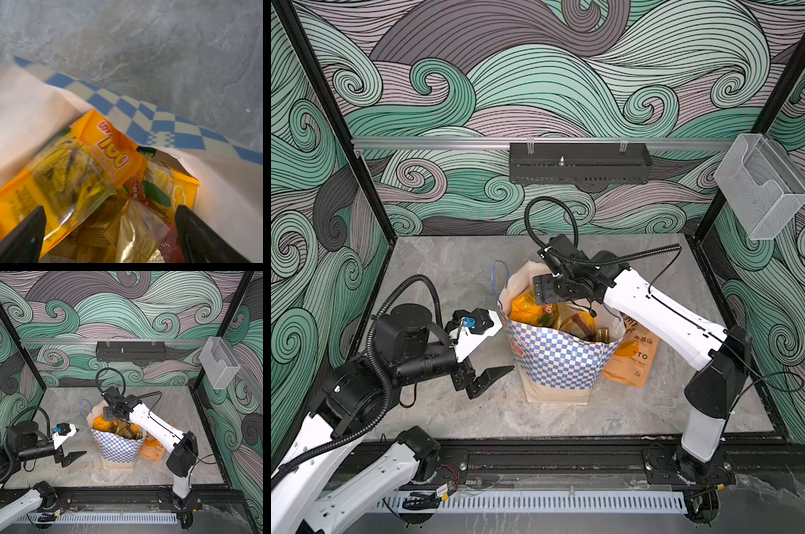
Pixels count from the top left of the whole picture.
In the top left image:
Prompt: Guess how far the yellow-orange packet seen at [75, 173] is from the lens. In m, please.
Response: Roughly 0.122 m.

Prompt: The yellow-orange packet seen at [75, 173] is the target. How far do I shift sideways and vertically to align, in m?
Response: Move 0.027 m left and 0.002 m up to align with the yellow-orange packet seen at [75, 173].

